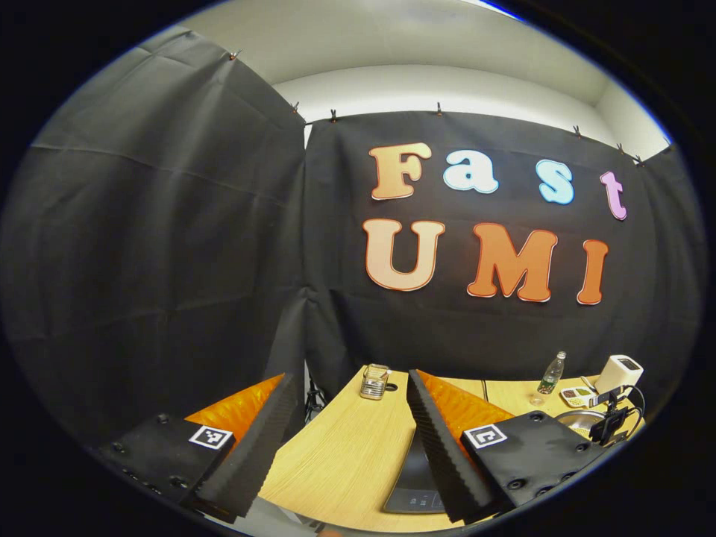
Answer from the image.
<question>What's the range from the camera to the spot at pixel (x=331, y=168)? Round it.</question>
<answer>about 102cm</answer>
<question>dist the spot at pixel (x=275, y=180) to the spot at pixel (x=351, y=94)? Round it.</question>
<answer>about 76cm</answer>
<question>Which is more close to camera, the spot at pixel (x=303, y=271) or the spot at pixel (x=283, y=173)?</question>
<answer>the spot at pixel (x=283, y=173)</answer>
<question>What's the depth to the spot at pixel (x=512, y=296)? Round it.</question>
<answer>about 78cm</answer>
